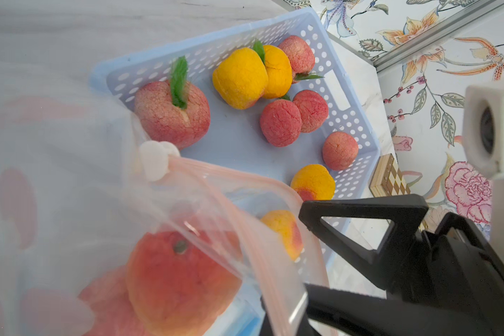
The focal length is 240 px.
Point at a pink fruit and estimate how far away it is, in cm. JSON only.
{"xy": [279, 118], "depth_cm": 30.7}
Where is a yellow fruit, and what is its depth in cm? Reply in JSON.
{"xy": [239, 75], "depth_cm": 26.4}
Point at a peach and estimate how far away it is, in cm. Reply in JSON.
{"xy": [171, 124], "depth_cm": 20.4}
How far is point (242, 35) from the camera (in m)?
0.257
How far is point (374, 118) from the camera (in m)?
0.643
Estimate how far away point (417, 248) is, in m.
0.143
